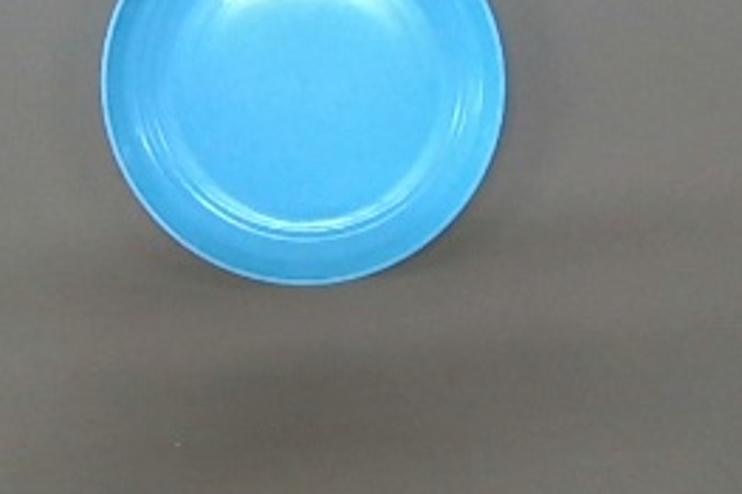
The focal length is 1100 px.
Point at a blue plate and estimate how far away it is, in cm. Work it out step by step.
Position in the image: (303, 88)
Edges: (102, 84), (503, 84)
Apparent size = 503 − 102 = 401 px
True size ≈ 19.6 cm
Distance = focal length × true size / apparent size = 1100 × 19.6 / 401 = 53.8 cm
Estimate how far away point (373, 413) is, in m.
0.583
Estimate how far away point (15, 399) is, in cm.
58.0
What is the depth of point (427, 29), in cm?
54.6
